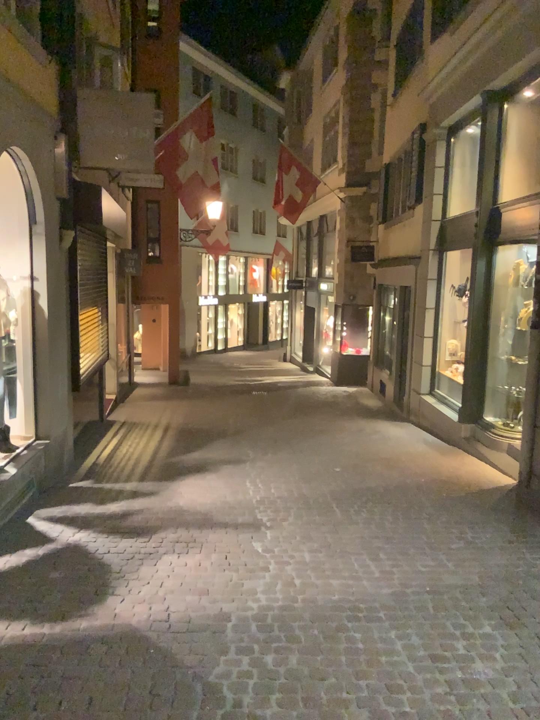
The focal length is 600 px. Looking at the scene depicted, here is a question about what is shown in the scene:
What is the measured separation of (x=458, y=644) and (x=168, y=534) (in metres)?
2.17

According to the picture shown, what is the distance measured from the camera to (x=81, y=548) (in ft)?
13.3

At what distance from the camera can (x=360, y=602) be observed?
3441 millimetres

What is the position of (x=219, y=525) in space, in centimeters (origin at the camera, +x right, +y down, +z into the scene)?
(-38, 134, 461)

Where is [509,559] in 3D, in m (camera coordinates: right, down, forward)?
(1.65, 1.42, 4.12)

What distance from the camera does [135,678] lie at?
265cm

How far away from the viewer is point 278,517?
4.86 metres

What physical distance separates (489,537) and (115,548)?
9.03 ft

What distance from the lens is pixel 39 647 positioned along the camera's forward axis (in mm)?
2861

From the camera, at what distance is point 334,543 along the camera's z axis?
4.36 metres

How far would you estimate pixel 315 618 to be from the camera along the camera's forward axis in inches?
127

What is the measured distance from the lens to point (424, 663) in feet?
9.31

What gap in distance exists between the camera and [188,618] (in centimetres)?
318

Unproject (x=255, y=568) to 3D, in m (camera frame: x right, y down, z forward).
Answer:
(-0.08, 1.39, 3.86)
